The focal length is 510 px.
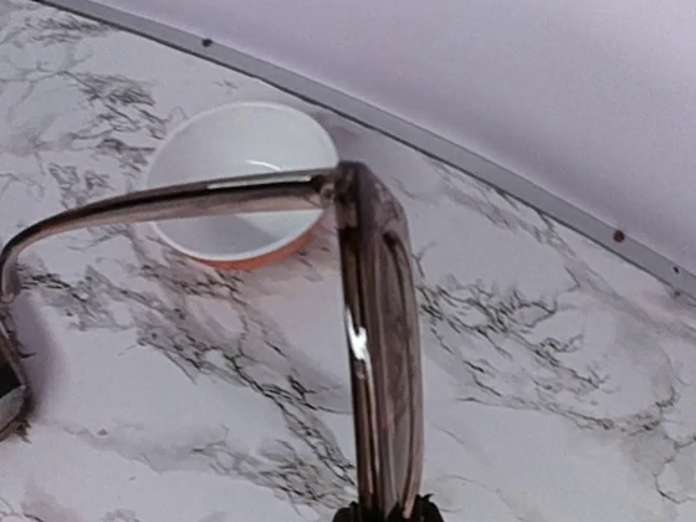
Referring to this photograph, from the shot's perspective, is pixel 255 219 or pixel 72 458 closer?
pixel 72 458

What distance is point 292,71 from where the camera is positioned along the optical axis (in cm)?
43.3

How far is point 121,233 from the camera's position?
1.096 feet

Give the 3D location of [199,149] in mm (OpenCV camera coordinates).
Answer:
(-97, -73, 317)

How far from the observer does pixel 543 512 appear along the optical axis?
0.25 metres

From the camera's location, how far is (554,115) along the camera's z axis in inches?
12.61

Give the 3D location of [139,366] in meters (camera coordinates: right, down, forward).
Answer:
(-0.128, 0.064, 0.288)

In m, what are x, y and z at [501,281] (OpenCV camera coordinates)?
(0.098, 0.013, 0.317)

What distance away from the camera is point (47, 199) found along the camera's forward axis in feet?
1.15

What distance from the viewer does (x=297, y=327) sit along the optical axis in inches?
11.88

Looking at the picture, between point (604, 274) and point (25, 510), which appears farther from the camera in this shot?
point (604, 274)

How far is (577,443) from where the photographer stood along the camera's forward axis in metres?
0.27

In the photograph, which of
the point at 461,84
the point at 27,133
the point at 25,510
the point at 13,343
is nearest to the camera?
the point at 25,510

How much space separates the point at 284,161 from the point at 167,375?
15.3cm

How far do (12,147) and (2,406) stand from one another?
0.25 meters

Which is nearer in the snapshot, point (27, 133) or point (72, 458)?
point (72, 458)

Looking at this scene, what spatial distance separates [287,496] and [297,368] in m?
0.07

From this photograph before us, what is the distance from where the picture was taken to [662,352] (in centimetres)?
29.1

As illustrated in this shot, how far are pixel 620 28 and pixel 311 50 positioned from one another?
253mm

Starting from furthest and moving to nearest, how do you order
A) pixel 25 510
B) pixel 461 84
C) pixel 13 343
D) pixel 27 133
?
pixel 27 133, pixel 461 84, pixel 13 343, pixel 25 510

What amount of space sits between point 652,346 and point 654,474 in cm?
8.7

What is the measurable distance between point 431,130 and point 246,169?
0.16 metres

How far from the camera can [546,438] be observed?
267 mm
